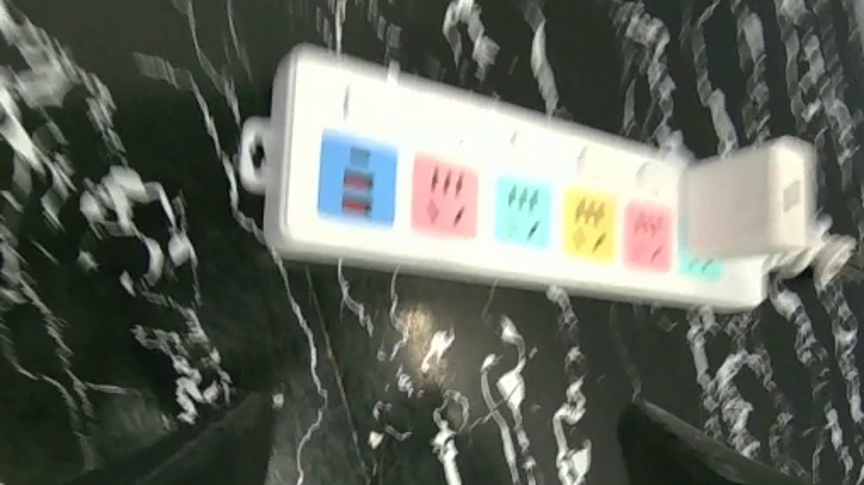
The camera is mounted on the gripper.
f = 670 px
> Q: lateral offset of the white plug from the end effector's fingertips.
Right by 15.1 cm
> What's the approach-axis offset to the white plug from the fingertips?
18.6 cm
